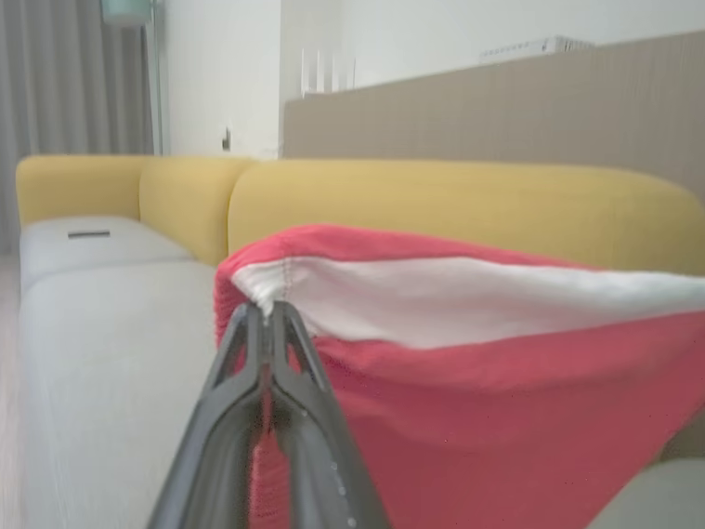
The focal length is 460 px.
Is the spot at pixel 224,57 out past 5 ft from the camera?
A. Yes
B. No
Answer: A
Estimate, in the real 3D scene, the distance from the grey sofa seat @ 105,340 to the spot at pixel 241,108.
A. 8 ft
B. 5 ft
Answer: B
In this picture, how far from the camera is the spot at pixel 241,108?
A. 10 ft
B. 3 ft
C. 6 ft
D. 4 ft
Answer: C
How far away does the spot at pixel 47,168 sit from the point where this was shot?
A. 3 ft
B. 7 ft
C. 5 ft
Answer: B
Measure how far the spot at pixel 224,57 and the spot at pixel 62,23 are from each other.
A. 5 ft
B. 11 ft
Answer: A
